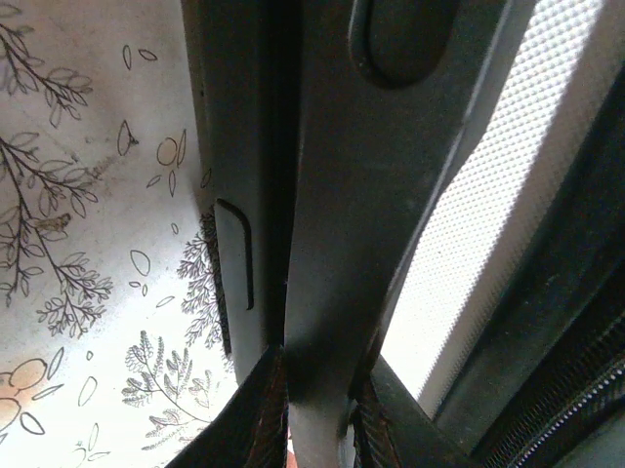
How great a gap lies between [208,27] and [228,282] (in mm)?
76

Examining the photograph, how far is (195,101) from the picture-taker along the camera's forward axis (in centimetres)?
10.4

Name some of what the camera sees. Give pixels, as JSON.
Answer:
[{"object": "white shell", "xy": [488, 224]}]

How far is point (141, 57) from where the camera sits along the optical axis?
85mm

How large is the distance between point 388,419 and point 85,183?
0.258ft

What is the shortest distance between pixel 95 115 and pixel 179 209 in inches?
1.50

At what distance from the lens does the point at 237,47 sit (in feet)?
0.242

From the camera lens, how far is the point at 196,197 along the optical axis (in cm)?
11.8

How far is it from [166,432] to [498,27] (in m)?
0.170

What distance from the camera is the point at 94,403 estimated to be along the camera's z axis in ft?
0.362

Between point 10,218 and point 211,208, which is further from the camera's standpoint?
point 211,208

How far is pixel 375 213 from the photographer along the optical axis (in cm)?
5.8

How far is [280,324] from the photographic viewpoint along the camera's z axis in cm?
12.0

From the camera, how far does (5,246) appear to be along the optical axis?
7.4 centimetres

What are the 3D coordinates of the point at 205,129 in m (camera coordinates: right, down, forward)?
(-0.031, -0.030, 0.111)

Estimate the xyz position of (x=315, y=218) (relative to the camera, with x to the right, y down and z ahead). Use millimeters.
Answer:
(1, -3, 68)

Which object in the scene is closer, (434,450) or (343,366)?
(434,450)

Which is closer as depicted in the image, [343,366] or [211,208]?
[343,366]
